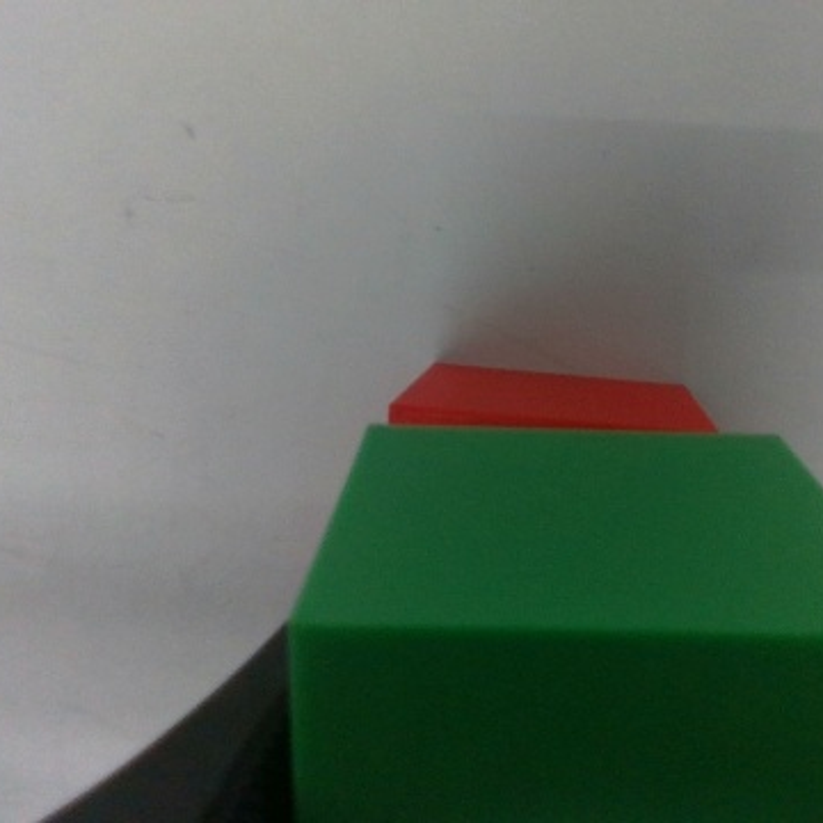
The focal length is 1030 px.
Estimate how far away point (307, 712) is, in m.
0.094
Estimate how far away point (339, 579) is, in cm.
10.3
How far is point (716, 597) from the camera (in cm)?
10.4
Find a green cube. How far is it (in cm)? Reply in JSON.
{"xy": [611, 618], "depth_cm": 9.7}
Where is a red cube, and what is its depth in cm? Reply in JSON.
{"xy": [552, 401], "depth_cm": 18.5}
